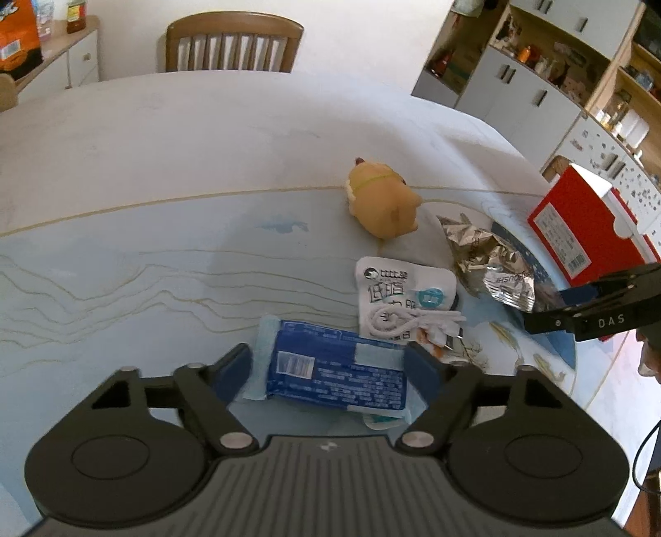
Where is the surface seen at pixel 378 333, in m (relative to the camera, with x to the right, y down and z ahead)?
(0.030, 0.033, 0.180)

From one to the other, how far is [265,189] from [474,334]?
0.671ft

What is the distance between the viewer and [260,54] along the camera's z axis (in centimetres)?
83.7

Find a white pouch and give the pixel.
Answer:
(396, 297)

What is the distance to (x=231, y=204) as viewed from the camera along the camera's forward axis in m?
0.226

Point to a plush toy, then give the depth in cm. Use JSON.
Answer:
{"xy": [384, 202], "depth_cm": 21.5}

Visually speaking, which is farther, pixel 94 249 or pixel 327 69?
pixel 327 69

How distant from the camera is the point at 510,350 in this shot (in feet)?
0.715

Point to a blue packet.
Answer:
[335,371]

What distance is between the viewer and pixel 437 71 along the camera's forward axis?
2320 millimetres

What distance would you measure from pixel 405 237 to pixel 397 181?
55 mm

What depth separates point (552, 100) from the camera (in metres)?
1.435

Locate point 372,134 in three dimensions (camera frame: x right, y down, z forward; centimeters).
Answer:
(5.6, -17.9, 35.9)

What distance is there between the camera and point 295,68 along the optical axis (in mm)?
947

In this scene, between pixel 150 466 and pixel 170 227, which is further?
pixel 170 227

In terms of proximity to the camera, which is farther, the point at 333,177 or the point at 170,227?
the point at 333,177

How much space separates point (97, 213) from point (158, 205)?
0.172ft

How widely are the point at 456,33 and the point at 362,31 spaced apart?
206.5cm

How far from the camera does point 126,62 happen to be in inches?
25.59

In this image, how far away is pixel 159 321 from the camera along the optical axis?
15.9 centimetres
